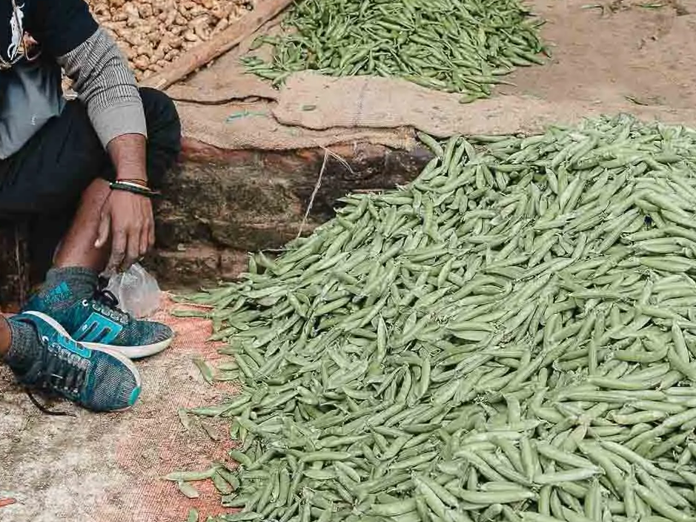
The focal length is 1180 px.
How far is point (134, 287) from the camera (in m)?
3.61
